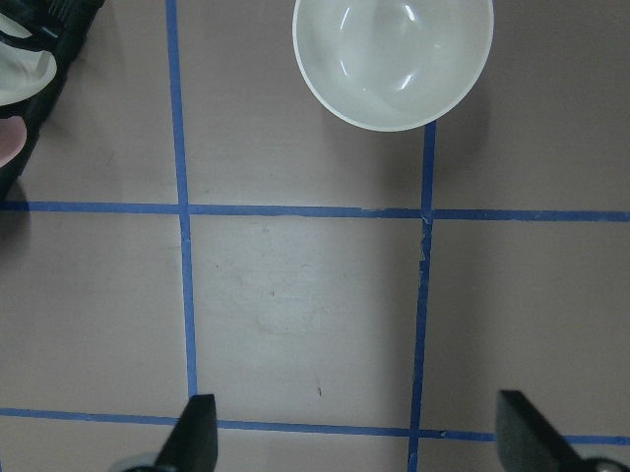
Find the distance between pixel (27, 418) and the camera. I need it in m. Around 0.51m.
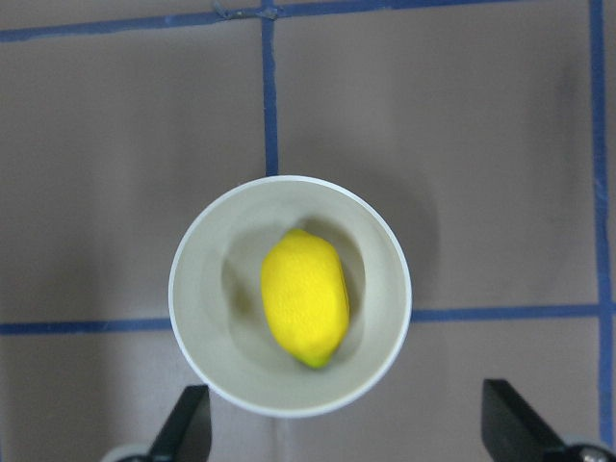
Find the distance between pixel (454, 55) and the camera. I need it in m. Around 0.33m.
